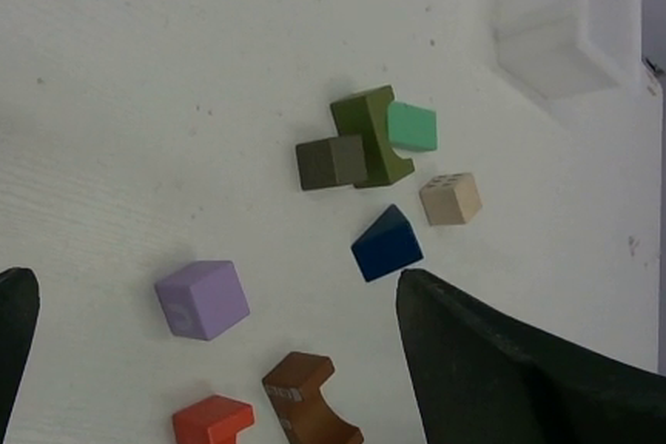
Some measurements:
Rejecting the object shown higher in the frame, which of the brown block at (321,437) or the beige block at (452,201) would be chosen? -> the brown block
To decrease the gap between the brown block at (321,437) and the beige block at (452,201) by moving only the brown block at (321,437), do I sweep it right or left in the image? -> right
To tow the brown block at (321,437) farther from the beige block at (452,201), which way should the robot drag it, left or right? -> left
